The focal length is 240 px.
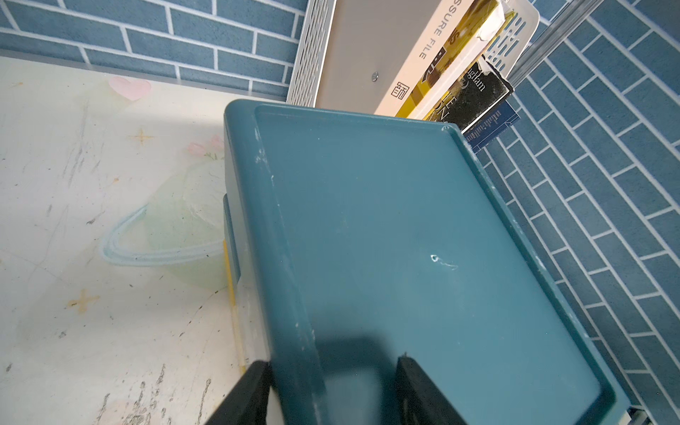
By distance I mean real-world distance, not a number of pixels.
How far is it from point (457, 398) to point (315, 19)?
0.42 m

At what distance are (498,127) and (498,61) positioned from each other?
4.36 inches

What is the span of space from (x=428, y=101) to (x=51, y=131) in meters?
0.50

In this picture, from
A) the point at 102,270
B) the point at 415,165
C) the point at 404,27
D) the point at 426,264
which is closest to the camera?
the point at 426,264

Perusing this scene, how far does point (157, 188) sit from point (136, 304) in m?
0.14

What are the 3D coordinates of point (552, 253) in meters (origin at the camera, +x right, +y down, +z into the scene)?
(0.556, 0.061, 0.599)

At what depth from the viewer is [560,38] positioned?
0.56 m

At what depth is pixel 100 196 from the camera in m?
0.29

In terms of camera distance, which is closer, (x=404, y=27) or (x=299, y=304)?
(x=299, y=304)

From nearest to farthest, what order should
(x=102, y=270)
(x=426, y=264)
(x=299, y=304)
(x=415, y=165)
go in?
(x=299, y=304)
(x=426, y=264)
(x=415, y=165)
(x=102, y=270)

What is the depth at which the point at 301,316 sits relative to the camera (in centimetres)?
8.4

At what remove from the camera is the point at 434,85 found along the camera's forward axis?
12.21 inches

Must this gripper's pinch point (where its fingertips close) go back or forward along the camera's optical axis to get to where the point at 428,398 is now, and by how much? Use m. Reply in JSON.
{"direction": "back", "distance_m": 0.025}

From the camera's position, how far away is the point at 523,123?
2.091ft

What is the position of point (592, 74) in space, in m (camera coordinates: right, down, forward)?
(0.566, -0.312, 0.519)

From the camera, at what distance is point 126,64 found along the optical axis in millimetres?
401

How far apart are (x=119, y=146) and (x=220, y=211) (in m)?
0.16

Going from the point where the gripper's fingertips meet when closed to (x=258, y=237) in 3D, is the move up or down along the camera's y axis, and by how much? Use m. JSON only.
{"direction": "up", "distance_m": 0.046}

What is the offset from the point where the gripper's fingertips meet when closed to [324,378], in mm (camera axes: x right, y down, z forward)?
(-3, -2, -14)

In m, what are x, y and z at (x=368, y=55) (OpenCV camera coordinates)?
(0.037, -0.167, 0.248)

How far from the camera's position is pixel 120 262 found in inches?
10.68

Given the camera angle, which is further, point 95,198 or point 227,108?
point 95,198

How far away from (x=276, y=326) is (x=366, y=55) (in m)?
0.27

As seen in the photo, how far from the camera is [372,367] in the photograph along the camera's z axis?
0.09 meters

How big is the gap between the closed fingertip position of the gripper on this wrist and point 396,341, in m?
0.03

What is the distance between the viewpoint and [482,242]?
149 mm

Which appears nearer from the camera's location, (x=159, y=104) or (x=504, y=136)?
(x=159, y=104)
